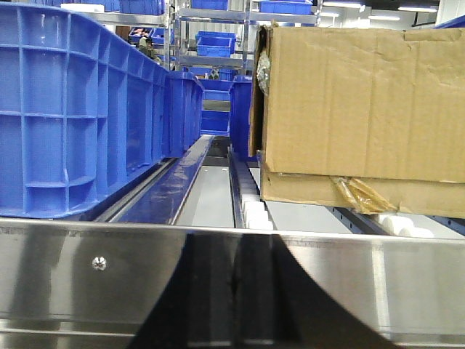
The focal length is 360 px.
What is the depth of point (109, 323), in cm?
23.5
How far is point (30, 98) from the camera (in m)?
0.27
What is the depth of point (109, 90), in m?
0.35
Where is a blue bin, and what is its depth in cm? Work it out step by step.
Pixel: (81, 110)
Edge pixels: (83, 15), (83, 211)
Size in pixels = 211 - 15 = 196 px
Actual size ≈ 15.8 cm
Distance = focal length × actual size / size in pixels = 360 × 15.8 / 196 = 29.0 cm
